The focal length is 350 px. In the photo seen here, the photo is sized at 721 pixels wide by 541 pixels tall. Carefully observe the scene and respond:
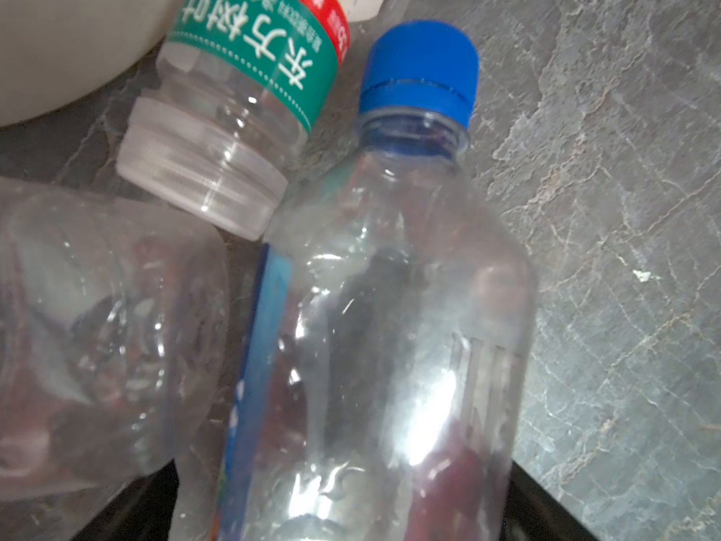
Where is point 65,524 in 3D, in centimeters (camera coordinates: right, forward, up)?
(-10.0, 10.8, -8.0)

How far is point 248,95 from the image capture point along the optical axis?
76mm

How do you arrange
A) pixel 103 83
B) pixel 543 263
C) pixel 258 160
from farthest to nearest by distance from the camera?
pixel 543 263 > pixel 103 83 > pixel 258 160

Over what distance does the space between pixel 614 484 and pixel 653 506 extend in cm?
1.9

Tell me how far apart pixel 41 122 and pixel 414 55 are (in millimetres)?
123

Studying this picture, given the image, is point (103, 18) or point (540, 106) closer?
point (103, 18)

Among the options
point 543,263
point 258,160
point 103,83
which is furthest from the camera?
point 543,263

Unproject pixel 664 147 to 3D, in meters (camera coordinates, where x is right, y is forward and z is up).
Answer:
(0.119, 0.149, 0.045)

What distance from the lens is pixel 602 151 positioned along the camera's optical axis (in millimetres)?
144

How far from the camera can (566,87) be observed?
0.466 ft

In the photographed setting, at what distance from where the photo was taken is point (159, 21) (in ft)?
0.351

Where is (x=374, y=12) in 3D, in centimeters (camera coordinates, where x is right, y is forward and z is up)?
(0.4, 12.9, 8.8)

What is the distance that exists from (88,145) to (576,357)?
0.191m

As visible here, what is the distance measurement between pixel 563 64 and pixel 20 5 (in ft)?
0.560

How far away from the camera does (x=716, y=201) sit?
0.500ft

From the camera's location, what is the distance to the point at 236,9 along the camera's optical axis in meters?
0.073

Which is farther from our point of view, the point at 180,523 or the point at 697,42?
the point at 697,42

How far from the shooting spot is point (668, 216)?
14.9 centimetres

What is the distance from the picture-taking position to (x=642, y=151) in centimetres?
14.7

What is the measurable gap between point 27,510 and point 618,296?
22.4cm

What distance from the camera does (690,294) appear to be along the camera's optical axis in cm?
15.0

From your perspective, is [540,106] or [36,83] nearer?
[36,83]
